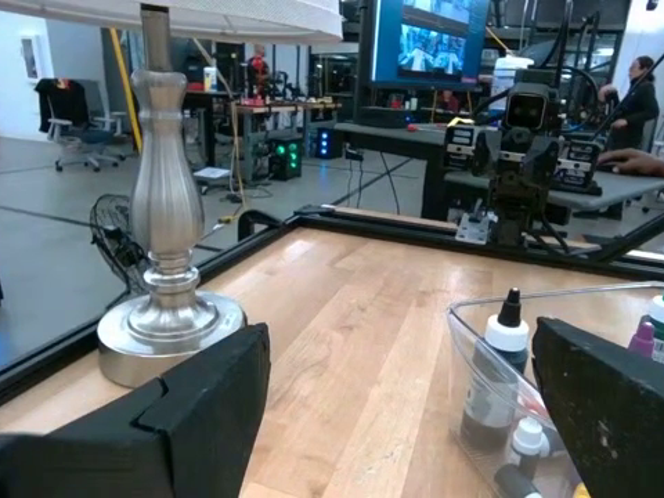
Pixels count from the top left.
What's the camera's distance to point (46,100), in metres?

4.303 m

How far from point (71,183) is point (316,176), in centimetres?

214.2 cm

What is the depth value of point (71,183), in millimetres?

3986 mm

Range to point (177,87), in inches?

13.3 in

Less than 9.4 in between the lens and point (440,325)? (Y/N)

N

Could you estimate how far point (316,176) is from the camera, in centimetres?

436.7 cm

